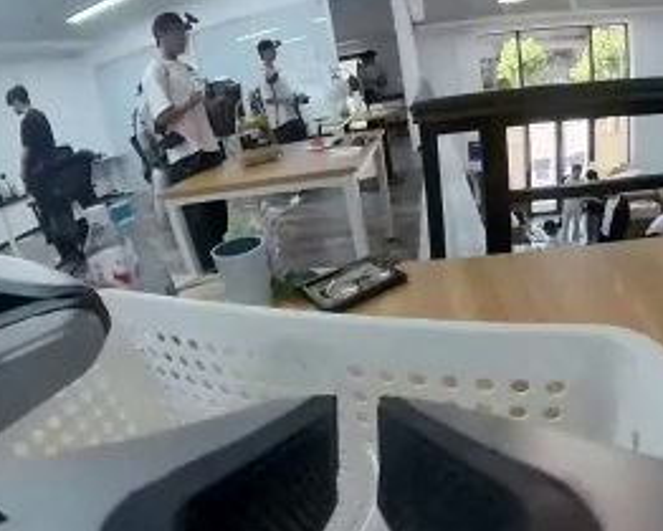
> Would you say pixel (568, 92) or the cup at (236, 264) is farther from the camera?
Pixel (568, 92).
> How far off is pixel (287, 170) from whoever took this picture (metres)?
Approx. 1.650 metres.
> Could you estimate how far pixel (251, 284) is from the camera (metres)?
Approx. 0.570 metres.
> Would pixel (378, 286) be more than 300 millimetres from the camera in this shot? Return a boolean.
True
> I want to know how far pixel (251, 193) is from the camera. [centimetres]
Approx. 163.5 centimetres.
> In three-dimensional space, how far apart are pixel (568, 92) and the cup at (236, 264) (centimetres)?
Approx. 73.2 centimetres.
